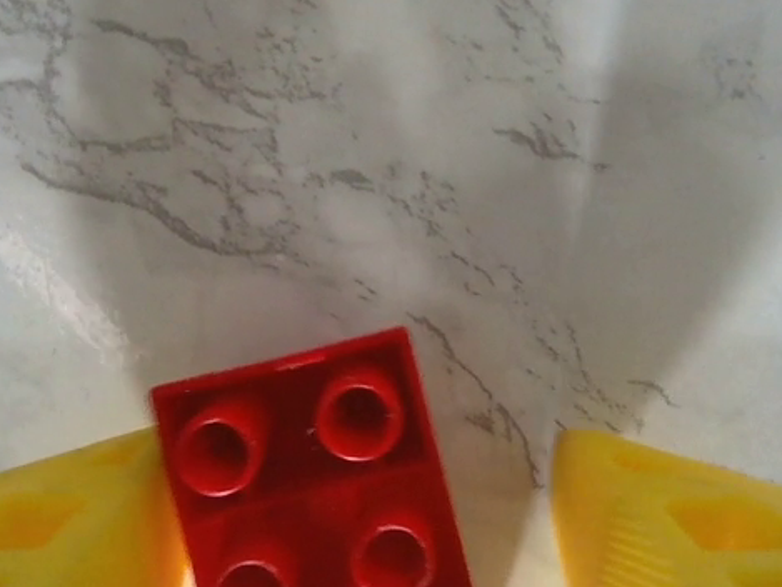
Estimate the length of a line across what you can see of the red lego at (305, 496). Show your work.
Physical span ≈ 3.0 cm
Edge pixels: (181, 527), (441, 464)
Span in pixels = √((441 − 181)² + (527 − 464)²) = 268 px
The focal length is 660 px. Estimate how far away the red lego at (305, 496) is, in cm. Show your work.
Depth = focal length × physical span / span in pixels = 660 × 3.0 / 268 = 7.4 cm
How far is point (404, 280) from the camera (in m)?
0.095
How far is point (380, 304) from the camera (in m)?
0.095
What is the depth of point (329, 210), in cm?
9.5
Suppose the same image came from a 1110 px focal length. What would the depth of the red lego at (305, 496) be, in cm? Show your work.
Depth = focal length × physical span / span in pixels = 1110 × 3.0 / 268 = 12.4 cm
